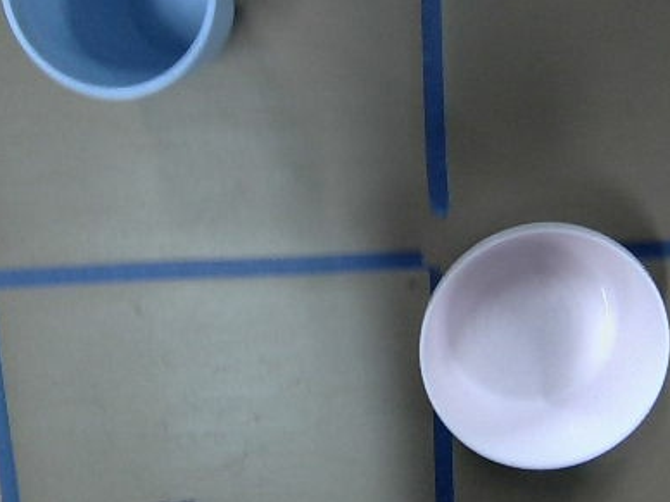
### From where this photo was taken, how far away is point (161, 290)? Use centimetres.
42.6 cm

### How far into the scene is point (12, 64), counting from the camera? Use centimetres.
40.4 cm

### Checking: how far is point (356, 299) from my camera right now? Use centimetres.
42.2 cm

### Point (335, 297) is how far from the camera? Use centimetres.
42.2 cm

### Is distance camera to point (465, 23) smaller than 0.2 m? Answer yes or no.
No

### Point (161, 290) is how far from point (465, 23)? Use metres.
0.208 m

